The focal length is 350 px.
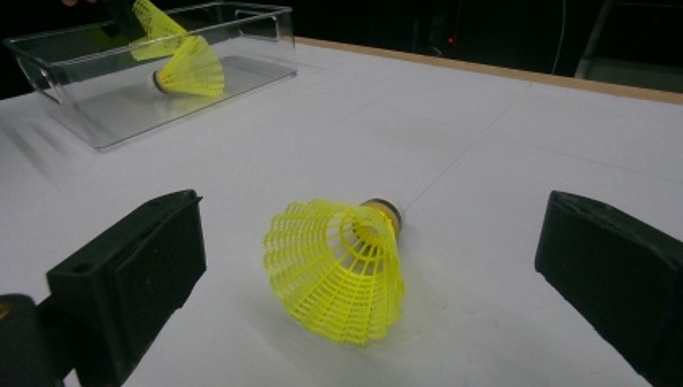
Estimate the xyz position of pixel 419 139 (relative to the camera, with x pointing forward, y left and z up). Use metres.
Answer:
(0.296, -0.066, 0.045)

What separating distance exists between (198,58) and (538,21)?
137.9 cm

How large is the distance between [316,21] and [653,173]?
1.268 metres

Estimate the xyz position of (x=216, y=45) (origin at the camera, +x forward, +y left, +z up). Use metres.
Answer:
(0.344, 0.123, 0.145)

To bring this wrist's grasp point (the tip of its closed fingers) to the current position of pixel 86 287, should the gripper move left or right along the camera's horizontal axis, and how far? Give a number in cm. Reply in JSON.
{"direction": "left", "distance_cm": 4.9}

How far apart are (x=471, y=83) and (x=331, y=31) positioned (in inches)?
42.64

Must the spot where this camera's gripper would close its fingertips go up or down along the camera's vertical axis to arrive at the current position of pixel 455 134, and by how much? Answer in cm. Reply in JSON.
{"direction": "up", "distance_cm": 5.7}

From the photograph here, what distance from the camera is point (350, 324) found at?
15.4cm

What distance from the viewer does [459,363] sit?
143 millimetres

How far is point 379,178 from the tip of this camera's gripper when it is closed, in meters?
0.143

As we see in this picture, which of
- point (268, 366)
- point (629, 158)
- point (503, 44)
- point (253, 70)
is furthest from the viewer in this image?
point (503, 44)

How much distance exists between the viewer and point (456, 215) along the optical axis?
0.714ft

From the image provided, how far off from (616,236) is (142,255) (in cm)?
9.1

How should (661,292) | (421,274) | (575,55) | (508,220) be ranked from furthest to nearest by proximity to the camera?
(575,55), (508,220), (421,274), (661,292)

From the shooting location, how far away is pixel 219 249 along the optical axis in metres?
0.203

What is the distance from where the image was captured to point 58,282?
0.055 m

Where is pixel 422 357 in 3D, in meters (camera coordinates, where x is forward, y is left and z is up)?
(0.146, -0.034, -0.069)

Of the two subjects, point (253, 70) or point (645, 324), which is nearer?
point (645, 324)

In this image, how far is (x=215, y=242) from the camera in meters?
0.207

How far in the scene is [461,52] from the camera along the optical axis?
1.557m

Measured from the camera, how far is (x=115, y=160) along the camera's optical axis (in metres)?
0.292

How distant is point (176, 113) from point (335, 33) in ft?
3.776

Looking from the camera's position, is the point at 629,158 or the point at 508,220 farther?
the point at 629,158

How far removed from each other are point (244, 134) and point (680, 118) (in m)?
0.388

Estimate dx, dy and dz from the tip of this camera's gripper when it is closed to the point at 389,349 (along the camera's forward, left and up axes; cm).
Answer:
(3.7, -1.2, -6.0)

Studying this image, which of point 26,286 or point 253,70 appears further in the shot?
point 253,70

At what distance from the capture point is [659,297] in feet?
0.200
